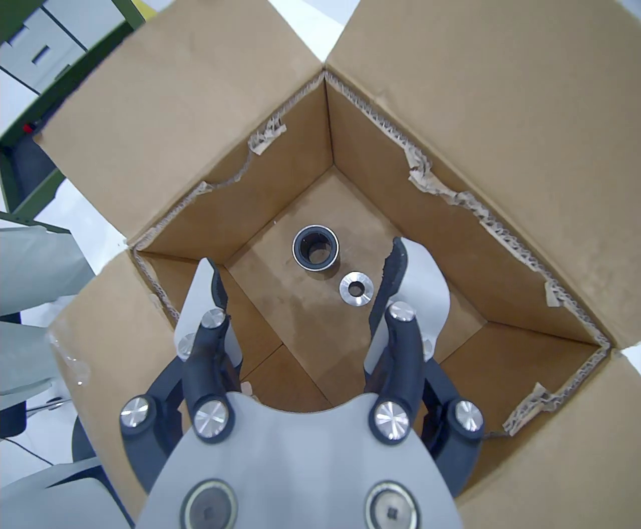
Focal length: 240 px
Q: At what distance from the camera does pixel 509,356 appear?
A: roughly 20.1cm
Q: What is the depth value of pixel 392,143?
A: roughly 18.2cm
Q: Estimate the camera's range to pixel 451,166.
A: roughly 16.0cm
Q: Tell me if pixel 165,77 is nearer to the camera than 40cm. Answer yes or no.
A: yes
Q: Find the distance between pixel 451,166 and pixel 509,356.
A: roughly 18.1cm
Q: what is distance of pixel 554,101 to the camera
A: roughly 12.0cm
